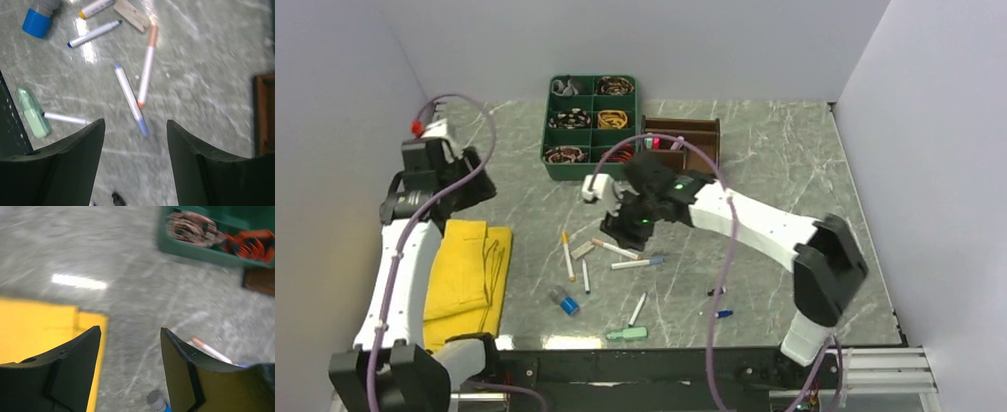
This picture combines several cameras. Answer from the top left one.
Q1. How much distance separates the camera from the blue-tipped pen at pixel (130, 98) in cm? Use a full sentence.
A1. The blue-tipped pen at pixel (130, 98) has a depth from the camera of 27 cm.

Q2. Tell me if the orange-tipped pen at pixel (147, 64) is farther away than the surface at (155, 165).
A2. nope

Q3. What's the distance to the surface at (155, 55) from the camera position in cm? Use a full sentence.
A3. Relative to the camera, the surface at (155, 55) sits at a depth of 26 cm.

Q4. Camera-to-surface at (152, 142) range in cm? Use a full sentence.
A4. Looking through the camera, the surface at (152, 142) is about 29 cm away.

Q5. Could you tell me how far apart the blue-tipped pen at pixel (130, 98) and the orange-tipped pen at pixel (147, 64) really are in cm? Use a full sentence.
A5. Going straight from the blue-tipped pen at pixel (130, 98) to the orange-tipped pen at pixel (147, 64) covers 6 cm.

